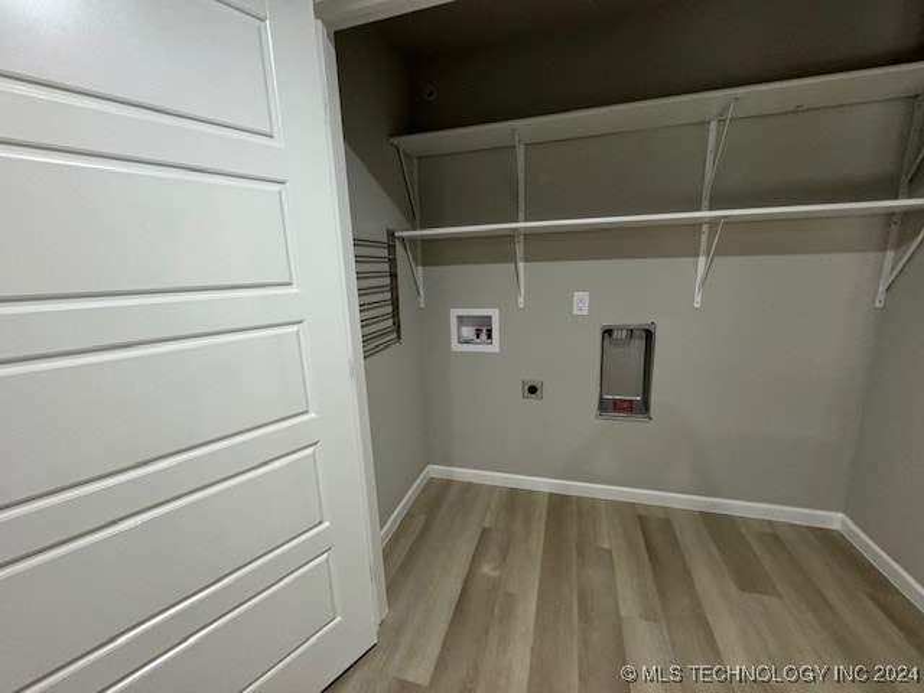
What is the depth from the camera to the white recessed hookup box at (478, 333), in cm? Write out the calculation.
Edges: (450, 330), (499, 330)
Physical size across the line of sight ≈ 29.7 cm
Size in the image = 499 - 450 = 49 px
Focal length ≈ 370 px
Distance = focal length * physical size / size in the image = 370 * 29.7 / 49 = 224.3 cm
